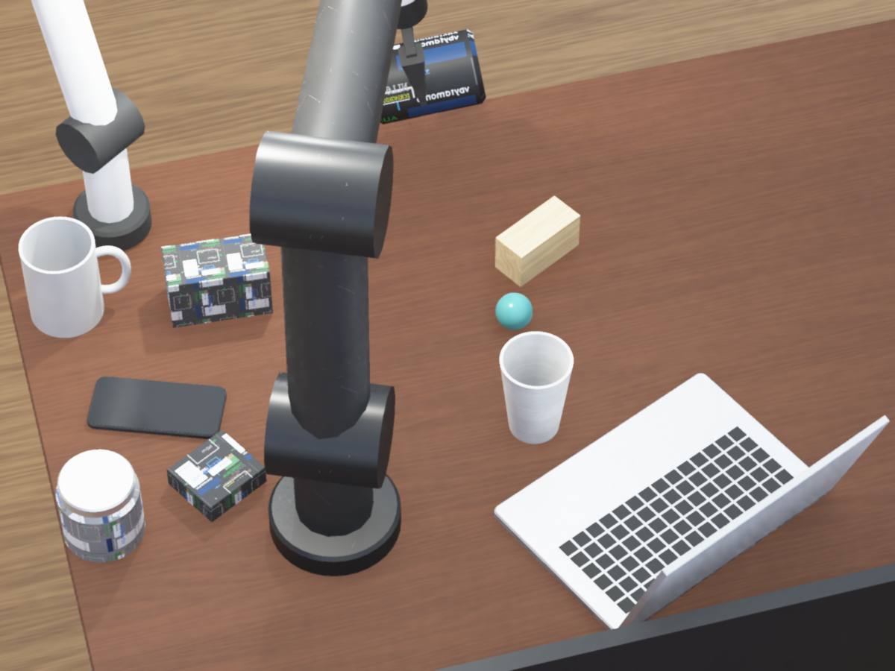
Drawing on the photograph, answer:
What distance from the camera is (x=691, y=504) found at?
2984 mm

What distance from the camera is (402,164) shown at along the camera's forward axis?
332.5cm

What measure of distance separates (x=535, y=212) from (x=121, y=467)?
609mm

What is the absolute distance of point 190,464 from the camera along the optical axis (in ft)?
9.843

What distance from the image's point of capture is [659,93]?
3402 millimetres

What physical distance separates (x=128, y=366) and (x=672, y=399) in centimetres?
62.1

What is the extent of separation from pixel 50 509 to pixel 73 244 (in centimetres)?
85.4

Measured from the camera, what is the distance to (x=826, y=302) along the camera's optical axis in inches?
125.38

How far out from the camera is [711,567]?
2.888 meters

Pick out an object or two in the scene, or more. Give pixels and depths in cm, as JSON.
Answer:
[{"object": "cup", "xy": [535, 384], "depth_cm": 306.1}, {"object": "phone", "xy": [156, 407], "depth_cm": 307.5}]

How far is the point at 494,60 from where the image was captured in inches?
176.93

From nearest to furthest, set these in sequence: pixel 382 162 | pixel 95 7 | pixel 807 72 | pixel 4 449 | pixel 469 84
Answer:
pixel 382 162
pixel 469 84
pixel 807 72
pixel 4 449
pixel 95 7

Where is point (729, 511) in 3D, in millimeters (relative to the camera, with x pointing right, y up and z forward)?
(307, -192, 2977)

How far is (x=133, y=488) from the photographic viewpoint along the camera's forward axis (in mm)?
2898

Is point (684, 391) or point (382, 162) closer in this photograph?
point (382, 162)

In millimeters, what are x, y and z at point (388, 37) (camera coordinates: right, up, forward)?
(-59, 301, 2754)

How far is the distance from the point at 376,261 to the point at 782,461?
1.796ft

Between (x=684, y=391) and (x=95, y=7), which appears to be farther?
(x=95, y=7)
